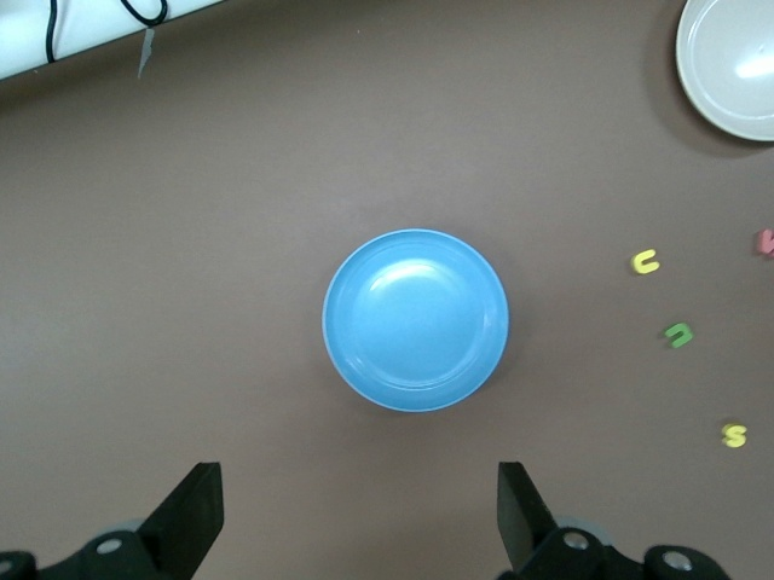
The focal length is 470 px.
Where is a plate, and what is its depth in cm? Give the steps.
Pixel: (415, 311)
Endpoints: (350, 385), (480, 255)
Apparent size = √((480 − 350)² + (385 − 255)²) = 184 px
Physical size ≈ 20.0 cm
Depth = focal length × physical size ÷ apparent size = 470 × 20.0 ÷ 184 = 51.1 cm
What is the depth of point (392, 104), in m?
0.510
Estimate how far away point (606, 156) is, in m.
0.507
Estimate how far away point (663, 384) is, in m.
0.524
